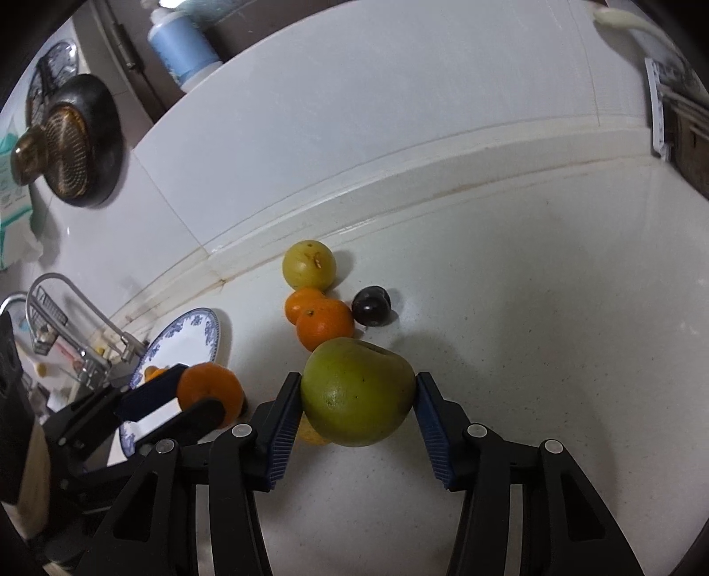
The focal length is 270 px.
Before the grasp: does the dark fruit at column 372, row 302 fit within a 60 mm grip aperture? Yes or no?

yes

Estimate depth: the yellow fruit at column 309, row 261.

219 mm

Please compute the straight-line distance between the yellow fruit at column 309, row 261 and the dark fruit at column 372, row 302.

73 mm

What depth would a depth sensor at the camera report for the dark fruit at column 372, row 302?

178 mm

